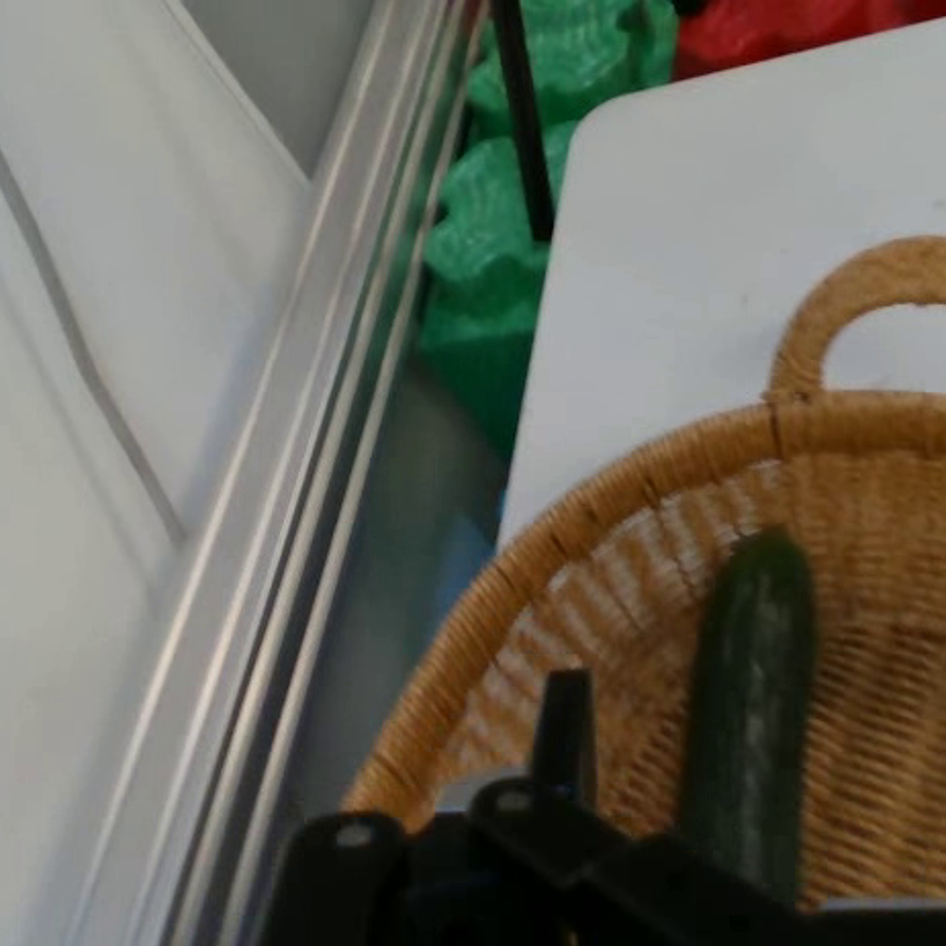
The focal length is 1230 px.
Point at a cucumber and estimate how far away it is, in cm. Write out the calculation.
Pixel: (752, 716)
Edges: (689, 710), (807, 718)
Apparent size = √((807 - 689)² + (718 - 710)²) = 118 px
Real size ≈ 3.7 cm
Distance from the camera = focal length · real size / apparent size = 1230 · 3.7 / 118 = 38.6 cm
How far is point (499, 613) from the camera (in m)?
0.406
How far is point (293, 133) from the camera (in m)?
0.762
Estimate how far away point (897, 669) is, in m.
0.411
